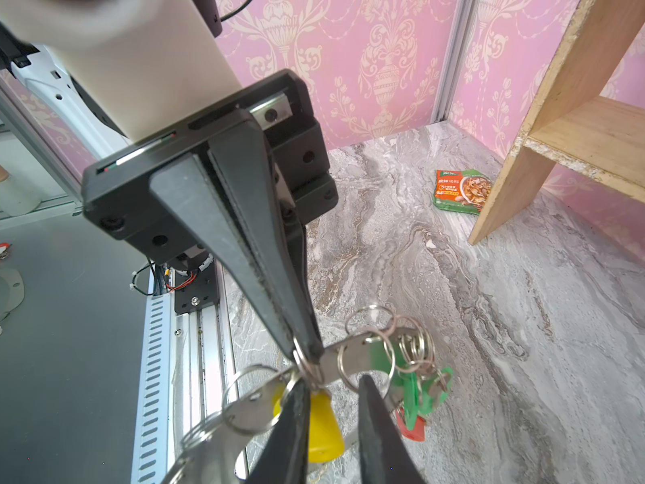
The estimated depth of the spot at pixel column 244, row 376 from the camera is 39.9 cm.
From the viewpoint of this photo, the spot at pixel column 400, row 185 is 64.1 cm away.
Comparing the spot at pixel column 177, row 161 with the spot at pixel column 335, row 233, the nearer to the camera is the spot at pixel column 177, row 161.
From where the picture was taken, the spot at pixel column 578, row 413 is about 33.9 cm away.
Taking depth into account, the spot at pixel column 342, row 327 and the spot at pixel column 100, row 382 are 35.7 cm apart.
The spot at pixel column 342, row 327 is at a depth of 43.3 cm.
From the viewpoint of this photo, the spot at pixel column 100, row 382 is 40.8 cm away.
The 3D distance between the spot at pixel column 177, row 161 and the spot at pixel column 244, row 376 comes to 36.6 cm.
